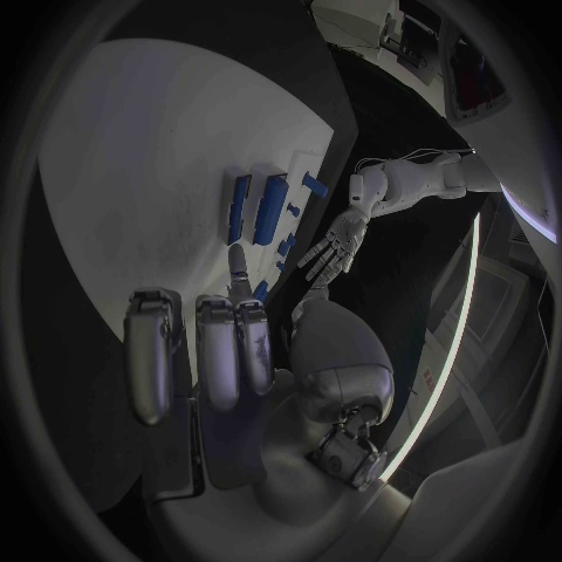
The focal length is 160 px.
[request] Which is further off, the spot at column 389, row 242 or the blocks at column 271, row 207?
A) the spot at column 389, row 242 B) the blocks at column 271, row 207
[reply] A
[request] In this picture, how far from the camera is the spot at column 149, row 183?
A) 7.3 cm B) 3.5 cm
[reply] A
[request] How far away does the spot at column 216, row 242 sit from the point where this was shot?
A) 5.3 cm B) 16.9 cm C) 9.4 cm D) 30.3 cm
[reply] B
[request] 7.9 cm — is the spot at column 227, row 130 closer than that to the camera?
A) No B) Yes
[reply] A
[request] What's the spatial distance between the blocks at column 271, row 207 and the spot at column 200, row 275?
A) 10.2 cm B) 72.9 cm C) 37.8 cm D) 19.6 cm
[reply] A
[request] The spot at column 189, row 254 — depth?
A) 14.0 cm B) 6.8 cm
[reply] A
